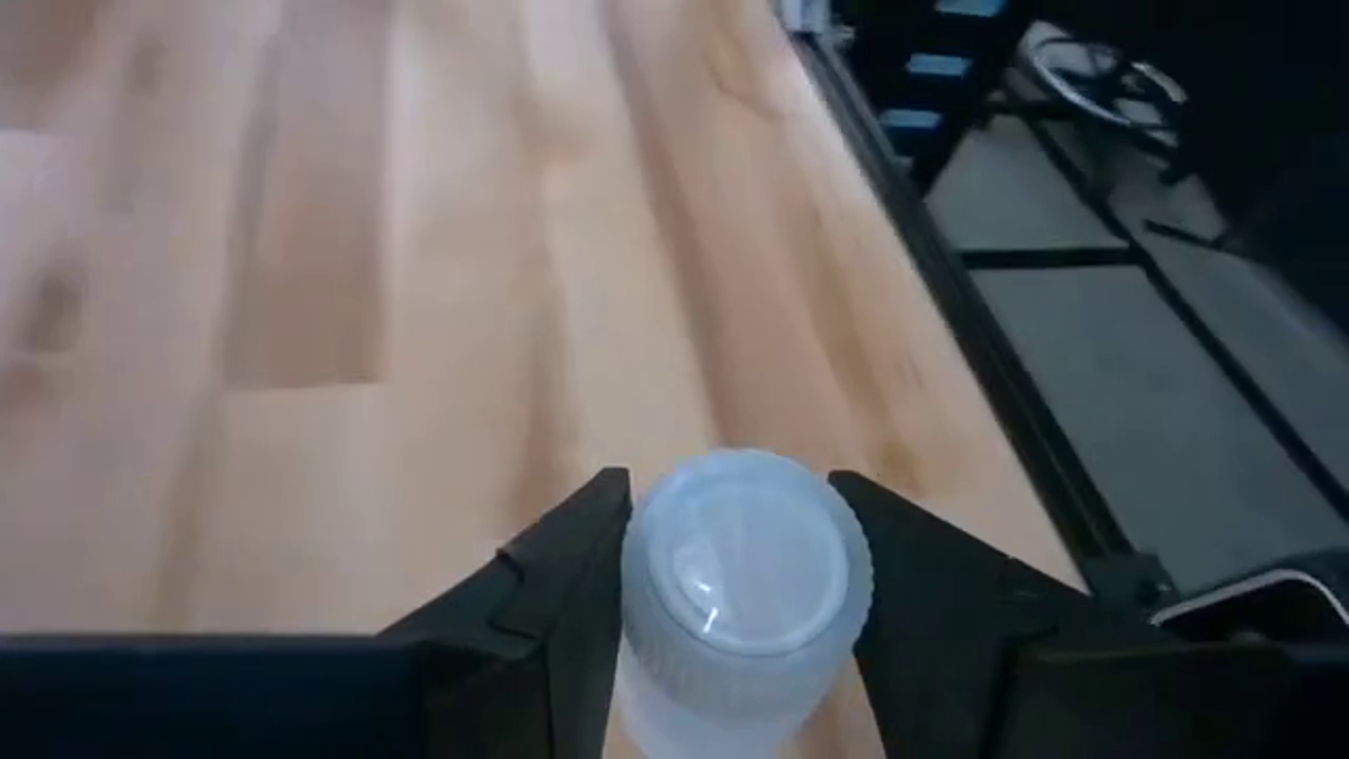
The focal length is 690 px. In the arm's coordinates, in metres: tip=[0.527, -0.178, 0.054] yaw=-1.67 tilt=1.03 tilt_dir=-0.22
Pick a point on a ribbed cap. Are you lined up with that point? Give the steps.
Ribbed cap: at (650, 601)
Going straight down, the gripper lands at: (741, 504)
Gap right in the picture ≈ -0.016 m
Gap up in the picture ≈ -0.020 m
Picture right, in the arm's axes = (cos(yaw), sin(yaw)) = (cos(-1.67), sin(-1.67)) = (-0.099, -0.995)
Picture up, in the arm's axes = (-sin(yaw), cos(yaw)) = (0.995, -0.099)
Move = gap right · picture right + gap up · picture up = -0.016 · (-0.099, -0.995) + (-0.020) · (0.995, -0.099) = (-0.018, 0.018) m
Goal = tip + move = (0.527, -0.178) + (-0.018, 0.018) = (0.509, -0.160) m
Length of the move = √((-0.018)² + 0.018²) = 0.025 m
Lined up (within 0.02 m)? 0.025 ≥ 0.02, so no
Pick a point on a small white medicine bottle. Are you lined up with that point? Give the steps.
Small white medicine bottle: at (743, 614)
Going straight down, the gripper lands at: (741, 504)
Gap right in the picture ≈ -0.005 m
Gap up in the picture ≈ -0.023 m
Picture right, in the arm's axes = (cos(yaw), sin(yaw)) = (cos(-1.67), sin(-1.67)) = (-0.099, -0.995)
Picture up, in the arm's axes = (-sin(yaw), cos(yaw)) = (0.995, -0.099)
Move = gap right · picture right + gap up · picture up = -0.005 · (-0.099, -0.995) + (-0.023) · (0.995, -0.099) = (-0.022, 0.007) m
Goal = tip + move = (0.527, -0.178) + (-0.022, 0.007) = (0.505, -0.171) m
Length of the move = √((-0.022)² + 0.007²) = 0.023 m
Lined up (within 0.02 m)? 0.023 ≥ 0.02, so no
